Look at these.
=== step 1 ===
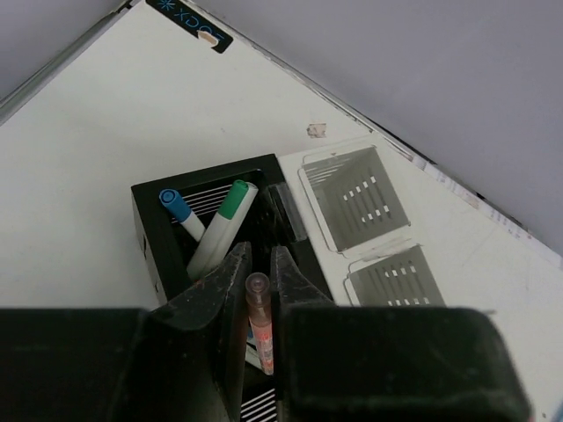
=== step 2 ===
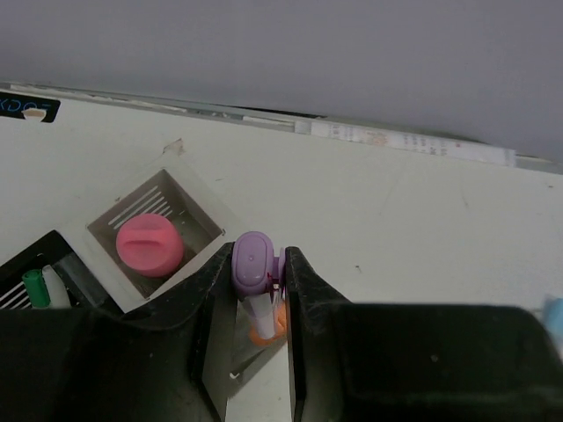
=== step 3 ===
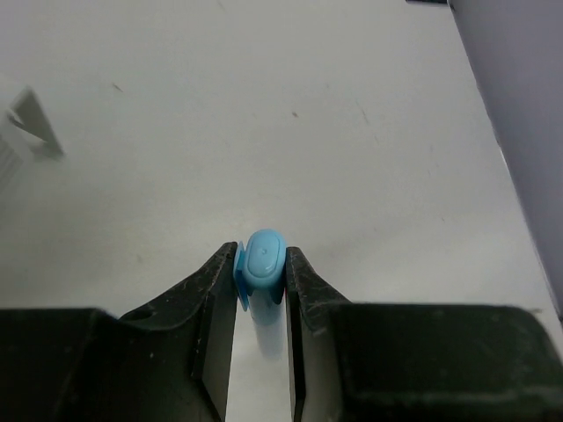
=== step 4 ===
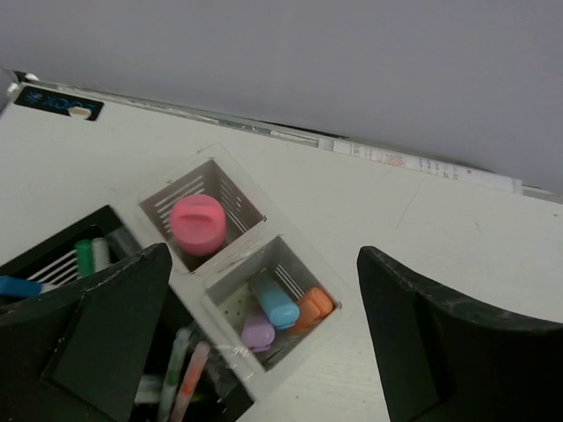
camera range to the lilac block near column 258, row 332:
244 millimetres.
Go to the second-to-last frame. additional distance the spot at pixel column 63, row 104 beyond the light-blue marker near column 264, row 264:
199 millimetres.
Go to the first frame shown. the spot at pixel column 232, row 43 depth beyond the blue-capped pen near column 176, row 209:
215 millimetres.
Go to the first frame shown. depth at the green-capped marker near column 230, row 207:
261 millimetres.
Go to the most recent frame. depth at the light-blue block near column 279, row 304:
261 millimetres.
